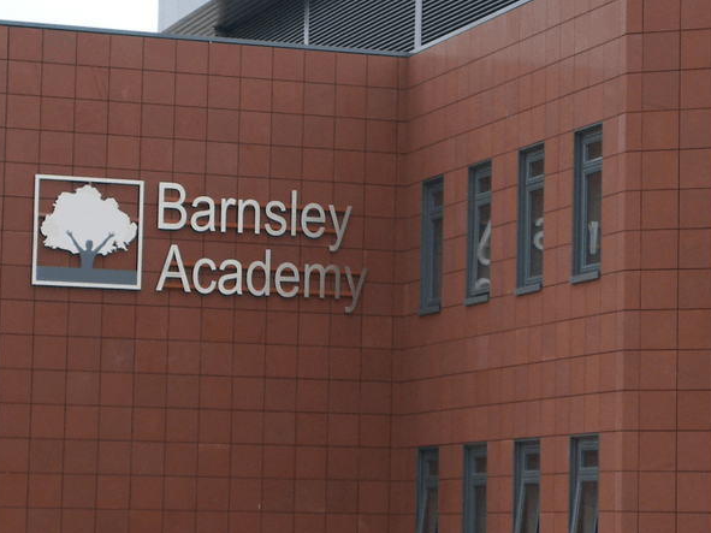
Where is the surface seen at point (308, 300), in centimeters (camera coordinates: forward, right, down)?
(2463, -62, 45)

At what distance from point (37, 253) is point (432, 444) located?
562 centimetres

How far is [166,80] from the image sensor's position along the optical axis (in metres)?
24.4

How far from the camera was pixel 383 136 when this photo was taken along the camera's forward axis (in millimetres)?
25071

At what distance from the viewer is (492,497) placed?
72.6 ft

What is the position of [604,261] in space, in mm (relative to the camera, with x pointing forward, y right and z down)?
(20138, 2732, -54)

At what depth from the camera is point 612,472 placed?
19525 mm

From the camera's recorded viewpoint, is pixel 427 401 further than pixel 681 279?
Yes

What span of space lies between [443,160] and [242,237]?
2.85m

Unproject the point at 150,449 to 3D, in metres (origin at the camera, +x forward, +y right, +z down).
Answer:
(23.89, -2.62, 2.35)

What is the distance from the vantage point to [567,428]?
20606mm

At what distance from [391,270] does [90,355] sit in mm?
4179

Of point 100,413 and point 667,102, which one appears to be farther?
point 100,413

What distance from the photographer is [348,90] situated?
983 inches

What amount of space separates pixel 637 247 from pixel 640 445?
2.13 meters

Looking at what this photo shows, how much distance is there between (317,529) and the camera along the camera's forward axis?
24247mm

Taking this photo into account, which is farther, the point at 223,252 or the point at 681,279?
the point at 223,252

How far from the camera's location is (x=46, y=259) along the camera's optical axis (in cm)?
2393

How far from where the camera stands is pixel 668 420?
1930 centimetres

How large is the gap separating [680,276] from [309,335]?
6588 millimetres

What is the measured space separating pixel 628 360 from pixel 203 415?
22.2ft
